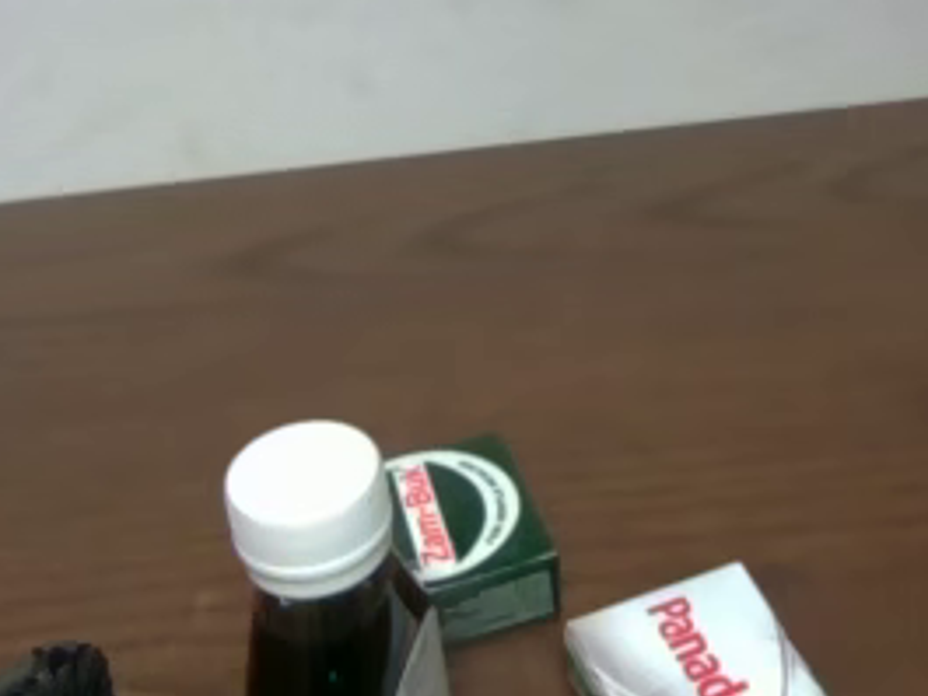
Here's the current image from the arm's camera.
Ignore everything else; how wide is the white cap @ column 309, row 494? Give it in inches. Leave out the unit.
Answer: 1.1
Guess how far the small green box @ column 471, row 529 is from the lens. Give it in inches. Leave out the unit.
Answer: 12.6
Could you estimate how far the white cap @ column 309, row 494 is from the camera? Give it in inches. Leave out the unit.
Answer: 8.1
